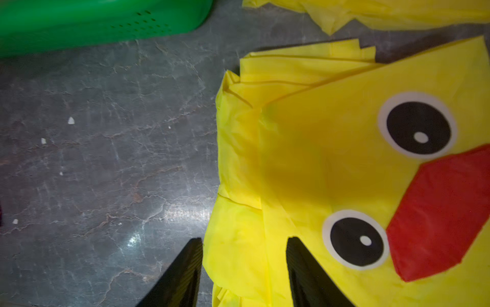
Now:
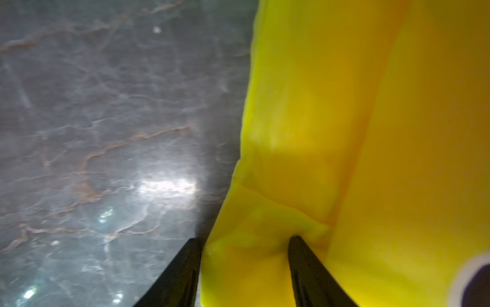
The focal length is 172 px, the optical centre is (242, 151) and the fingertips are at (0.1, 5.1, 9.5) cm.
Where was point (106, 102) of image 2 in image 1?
[148, 156]
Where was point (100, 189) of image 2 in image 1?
[143, 195]
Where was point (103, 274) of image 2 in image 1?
[140, 242]
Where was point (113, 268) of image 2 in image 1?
[145, 239]
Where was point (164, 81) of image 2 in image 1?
[171, 147]
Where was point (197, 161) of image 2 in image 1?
[185, 182]
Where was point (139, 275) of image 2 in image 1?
[157, 243]
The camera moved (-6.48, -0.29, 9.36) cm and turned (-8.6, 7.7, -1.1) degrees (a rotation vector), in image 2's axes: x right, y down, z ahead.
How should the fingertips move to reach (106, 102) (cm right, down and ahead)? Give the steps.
Same point in image 1: (148, 156)
Lens distortion: small, but non-square pixels can throw off triangulation
Estimated depth ~ 8.4 cm
Right of the camera ~ -6.6 cm
Down from the camera ~ -2.2 cm
From the fingertips = (right, down, depth) - fingertips = (-6.6, -2.2, 8.4) - (0.1, 5.1, 9.5) = (-6.7, -7.3, -1.1) cm
Between the fingers? no
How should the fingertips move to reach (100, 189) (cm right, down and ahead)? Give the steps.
Same point in image 1: (143, 195)
Lens distortion: small, but non-square pixels can throw off triangulation
Estimated depth ~ 9.4 cm
Right of the camera ~ -7.8 cm
Down from the camera ~ 1.9 cm
From the fingertips = (right, down, depth) - fingertips = (-7.8, 1.9, 9.4) - (0.1, 5.1, 9.5) = (-7.9, -3.2, -0.1) cm
Between the fingers? no
